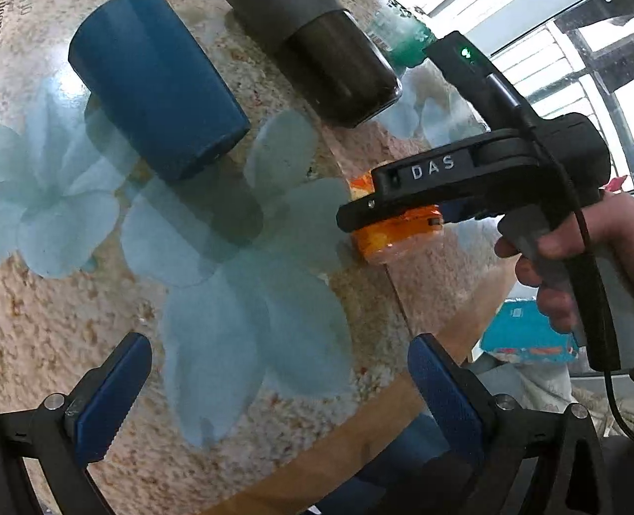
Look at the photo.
Can you tell how far the blue cup at x=156, y=86 is from the camera in centimetres? Roughly is fine.
12 cm.

What's the z-distance of the black flask at x=316, y=46 from the camera in centimetres? Roughly is fine.
19 cm.

Measure the straight-line distance from the granite table at x=41, y=326 to the point at x=432, y=92. Use centimetres. Roughly is fine.
48 cm.

Estimate the distance between the camera and the granite table at x=41, y=326. Use centimetres. Roughly is fine.
12 cm.

How far is the point at x=451, y=28 from me, looking through this camera in centimetres? Roughly is fine.
189 cm.

In this picture, how far from the camera is the point at x=268, y=205 in centimetres? Roughly is fine.
21 cm.

